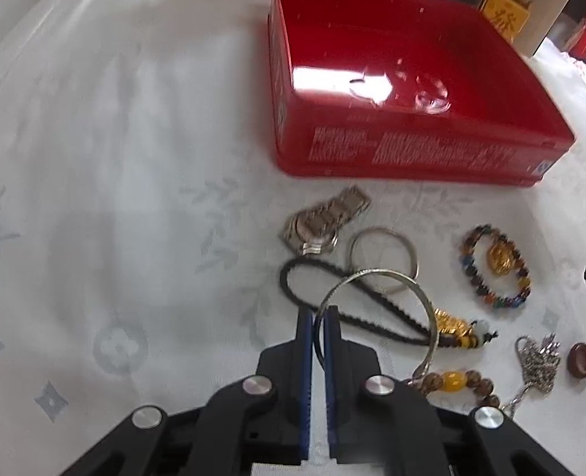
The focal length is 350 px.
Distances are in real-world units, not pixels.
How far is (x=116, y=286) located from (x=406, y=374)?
178 mm

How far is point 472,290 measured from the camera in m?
0.218

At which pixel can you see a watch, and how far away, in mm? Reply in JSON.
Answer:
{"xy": [324, 221], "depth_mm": 216}

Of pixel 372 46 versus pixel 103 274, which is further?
pixel 372 46

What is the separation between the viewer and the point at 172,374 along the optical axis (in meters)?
0.172

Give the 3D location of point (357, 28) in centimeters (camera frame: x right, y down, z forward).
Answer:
(7.2, -24.4, 35.4)

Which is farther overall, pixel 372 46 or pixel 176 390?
pixel 372 46

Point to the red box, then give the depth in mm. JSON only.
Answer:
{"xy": [407, 98], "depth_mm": 303}

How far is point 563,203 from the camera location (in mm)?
275

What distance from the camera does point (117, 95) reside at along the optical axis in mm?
261

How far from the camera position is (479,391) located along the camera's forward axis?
0.590 ft

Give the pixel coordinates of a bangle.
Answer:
(384,252)

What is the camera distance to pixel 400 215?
0.238 metres

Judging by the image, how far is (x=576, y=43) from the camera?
4.845 ft

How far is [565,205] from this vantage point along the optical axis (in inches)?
10.75

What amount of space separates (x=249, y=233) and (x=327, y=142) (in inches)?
2.91

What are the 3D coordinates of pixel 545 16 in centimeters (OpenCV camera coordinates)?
(39.4, -35.5, 36.9)

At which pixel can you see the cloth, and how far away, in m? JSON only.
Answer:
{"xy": [57, 144], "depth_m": 0.232}

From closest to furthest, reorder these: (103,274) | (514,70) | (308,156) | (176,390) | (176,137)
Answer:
1. (176,390)
2. (103,274)
3. (308,156)
4. (176,137)
5. (514,70)

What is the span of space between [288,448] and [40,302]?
0.192 metres

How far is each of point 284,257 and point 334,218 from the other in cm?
4.0
